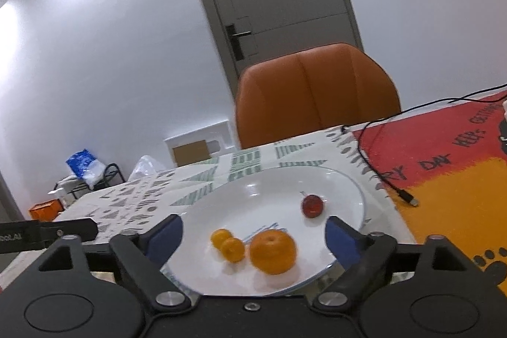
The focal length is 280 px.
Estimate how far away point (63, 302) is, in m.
0.04
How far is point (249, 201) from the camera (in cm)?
34.4
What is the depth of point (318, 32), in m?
1.55
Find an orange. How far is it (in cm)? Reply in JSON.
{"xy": [273, 252], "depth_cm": 22.2}
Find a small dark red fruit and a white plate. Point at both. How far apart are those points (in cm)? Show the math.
Small dark red fruit: pixel (312, 205), depth ≈ 28.7 cm
White plate: pixel (267, 184), depth ≈ 35.0 cm
Difference in the image plane ≈ 4.8 cm
Depth difference = 35.0 - 28.7 = 6.3 cm
Total distance = sqrt(difference in the image plane^2 + depth difference^2) = sqrt(4.8^2 + 6.3^2) = 7.9 cm
